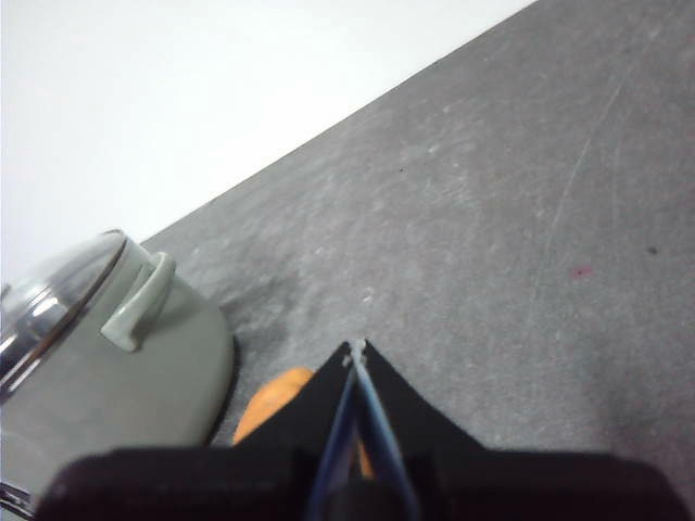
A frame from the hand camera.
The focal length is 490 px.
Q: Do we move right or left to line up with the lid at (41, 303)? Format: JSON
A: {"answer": "left"}
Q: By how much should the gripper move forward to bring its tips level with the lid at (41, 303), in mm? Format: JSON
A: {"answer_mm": 282}
